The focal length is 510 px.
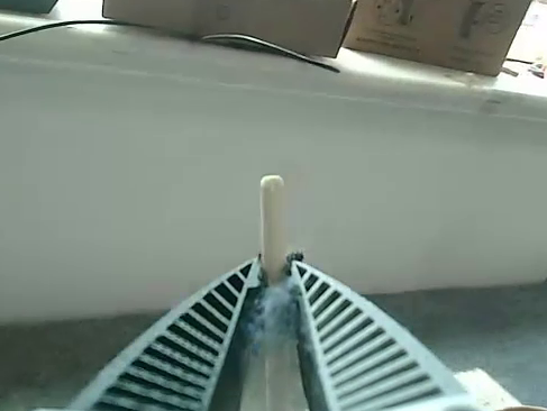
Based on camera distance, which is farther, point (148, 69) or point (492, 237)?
point (492, 237)

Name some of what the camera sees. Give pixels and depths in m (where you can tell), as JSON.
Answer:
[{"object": "white wall ledge", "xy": [275, 101], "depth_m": 0.445}, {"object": "wooden chopstick", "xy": [272, 215]}]

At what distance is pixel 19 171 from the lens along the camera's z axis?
422 millimetres

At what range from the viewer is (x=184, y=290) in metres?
0.538

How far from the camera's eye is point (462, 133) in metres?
0.530

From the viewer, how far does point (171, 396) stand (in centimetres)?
9.0

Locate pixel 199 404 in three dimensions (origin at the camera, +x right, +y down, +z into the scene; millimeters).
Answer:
(-13, 34, 89)

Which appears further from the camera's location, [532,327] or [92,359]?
[532,327]

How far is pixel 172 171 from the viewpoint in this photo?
460 mm

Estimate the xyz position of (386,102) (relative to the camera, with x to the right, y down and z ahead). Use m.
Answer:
(0.105, -0.096, 0.464)

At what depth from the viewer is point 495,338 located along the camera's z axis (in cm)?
60.5

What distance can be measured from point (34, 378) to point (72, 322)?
0.075m

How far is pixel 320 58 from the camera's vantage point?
425 millimetres

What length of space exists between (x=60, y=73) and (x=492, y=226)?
0.518 meters

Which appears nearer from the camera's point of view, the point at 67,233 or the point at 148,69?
the point at 148,69

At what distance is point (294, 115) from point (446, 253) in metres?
0.302

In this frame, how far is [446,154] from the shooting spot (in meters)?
0.543

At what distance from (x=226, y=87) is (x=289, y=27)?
7.2cm
